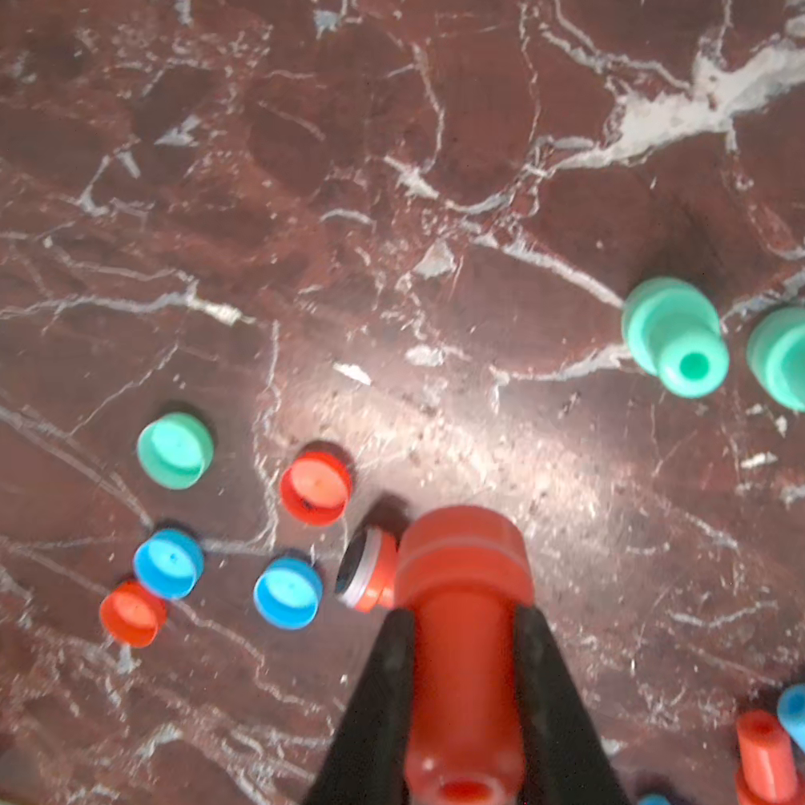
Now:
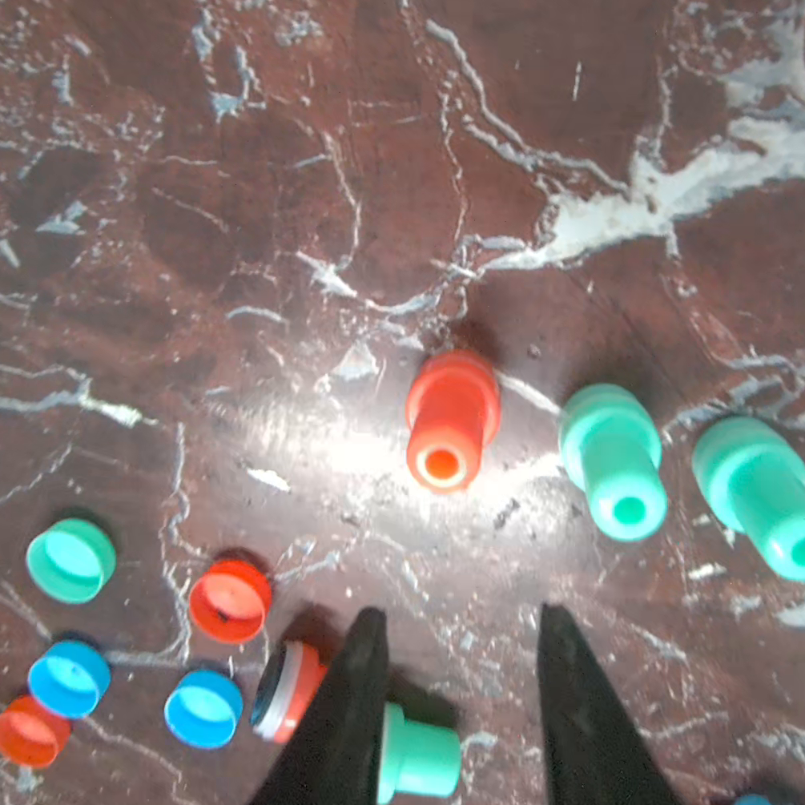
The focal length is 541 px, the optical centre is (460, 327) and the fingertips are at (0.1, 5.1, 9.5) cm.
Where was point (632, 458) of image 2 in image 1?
[694, 324]
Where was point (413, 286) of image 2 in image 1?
[490, 186]
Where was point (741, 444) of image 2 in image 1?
[795, 324]
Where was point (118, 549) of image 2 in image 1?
[216, 442]
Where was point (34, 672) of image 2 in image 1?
[138, 557]
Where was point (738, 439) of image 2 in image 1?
[792, 321]
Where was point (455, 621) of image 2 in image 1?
[519, 511]
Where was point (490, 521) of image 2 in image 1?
[554, 412]
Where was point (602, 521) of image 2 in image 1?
[667, 379]
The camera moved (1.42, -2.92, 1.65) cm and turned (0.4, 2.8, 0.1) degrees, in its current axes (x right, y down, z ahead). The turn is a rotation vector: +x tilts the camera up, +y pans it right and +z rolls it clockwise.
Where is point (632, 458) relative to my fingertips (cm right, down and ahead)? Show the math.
Match in image 1: (694, 324)
Lens distortion: small
Corrected for the turn = (694, 324) rotated by (-0.4, -2.8, -0.1) degrees = (663, 327)
Parallax in y = 327 - 458 = -131 px
Pixels from centre = 327 - 327 = 0 px
Depth = (focal length * move down - pixels from centre * move ahead) / parallax = (541 * (-2.92) - 0 * 1.65) / (-131) = (-1579.72 - 0) / (-131) = -1579.72 / (-131) = 12.1 cm
Right of the camera: about 3.9 cm
Down from the camera: about 2.7 cm
From the fingertips = (right, down, depth) - fingertips = (3.9, 2.7, 12.1) - (0.1, 5.1, 9.5) = (3.8, -2.4, 2.6) cm
Would the fingertips close on that exact spot? no
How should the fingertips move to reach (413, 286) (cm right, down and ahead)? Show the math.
Match in image 1: (490, 186)
Lens distortion: small, but non-square pixels can throw off triangulation
Depth: about 15.5 cm
Right of the camera = (x - centre x) * depth / focal length = (413 - 460) * 15.5 / 541 = -1.3 cm
Down from the camera = (y - centre y) * depth / focal length = (286 - 327) * 15.5 / 541 = -1.2 cm
From the fingertips = (right, down, depth) - fingertips = (-1.3, -1.2, 15.5) - (0.1, 5.1, 9.5) = (-1.4, -6.3, 6.0) cm
Would the fingertips close on that exact spot? no
